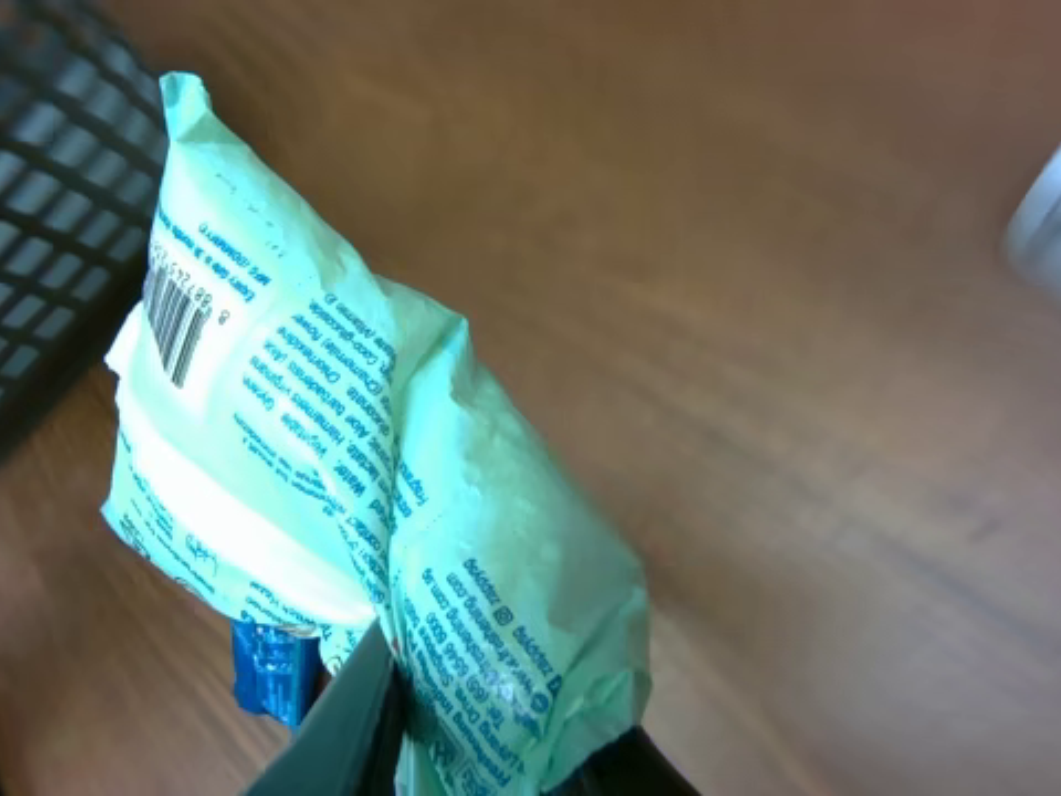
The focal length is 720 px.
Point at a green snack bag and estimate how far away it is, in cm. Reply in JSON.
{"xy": [341, 489], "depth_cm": 9.0}
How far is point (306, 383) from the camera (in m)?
0.092
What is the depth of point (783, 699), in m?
0.296
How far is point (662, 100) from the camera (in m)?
0.409
